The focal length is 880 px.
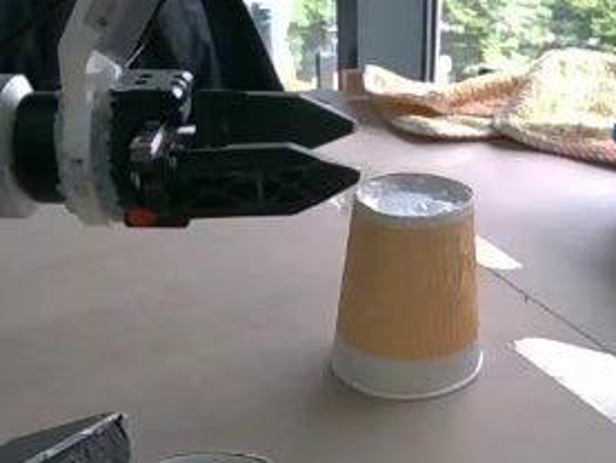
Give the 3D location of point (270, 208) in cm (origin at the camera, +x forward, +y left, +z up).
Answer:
(36.3, 1.5, 0.8)

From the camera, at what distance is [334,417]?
0.377 m

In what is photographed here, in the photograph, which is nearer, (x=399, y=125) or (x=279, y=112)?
(x=279, y=112)

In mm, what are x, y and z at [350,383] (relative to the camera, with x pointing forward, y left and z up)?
(395, -20, -70)

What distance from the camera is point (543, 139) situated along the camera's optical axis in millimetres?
677

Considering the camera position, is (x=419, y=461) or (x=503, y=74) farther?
(x=503, y=74)

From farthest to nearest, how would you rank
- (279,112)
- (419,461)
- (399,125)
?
(399,125) > (279,112) > (419,461)

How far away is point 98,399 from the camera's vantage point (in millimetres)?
397

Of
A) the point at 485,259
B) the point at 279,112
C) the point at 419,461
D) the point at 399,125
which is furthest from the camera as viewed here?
the point at 399,125

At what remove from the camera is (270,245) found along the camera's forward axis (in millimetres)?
539

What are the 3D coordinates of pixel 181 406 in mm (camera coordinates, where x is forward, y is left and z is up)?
(390, 57, -79)

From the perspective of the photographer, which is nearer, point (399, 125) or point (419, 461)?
point (419, 461)

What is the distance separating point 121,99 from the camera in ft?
1.211

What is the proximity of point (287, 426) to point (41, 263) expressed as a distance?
0.225 metres

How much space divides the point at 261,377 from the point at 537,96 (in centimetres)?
40.8

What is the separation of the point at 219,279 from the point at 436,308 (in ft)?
0.553

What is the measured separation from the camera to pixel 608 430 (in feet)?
1.175

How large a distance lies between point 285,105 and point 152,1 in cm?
7.1

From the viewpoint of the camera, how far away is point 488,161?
663mm

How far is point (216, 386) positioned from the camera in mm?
403

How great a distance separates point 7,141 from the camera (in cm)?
38.1

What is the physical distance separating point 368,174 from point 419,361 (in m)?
0.286

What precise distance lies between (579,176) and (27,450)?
596mm
